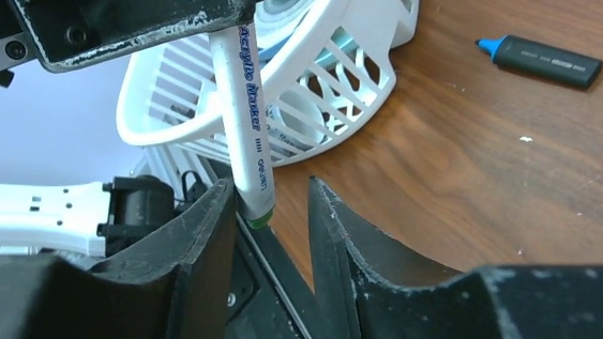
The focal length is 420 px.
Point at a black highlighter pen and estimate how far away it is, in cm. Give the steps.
Pixel: (518, 54)
Edges: (533, 74), (541, 43)
Size in the image = sqrt((541 - 533)**2 + (74 - 43)**2) = 32 px
Physical size ~ 2.6 cm
Distance = focal length * physical size / size in the image = 420 * 2.6 / 32 = 34.1 cm
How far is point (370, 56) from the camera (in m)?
0.376
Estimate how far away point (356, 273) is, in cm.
7.1
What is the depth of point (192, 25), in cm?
10.2
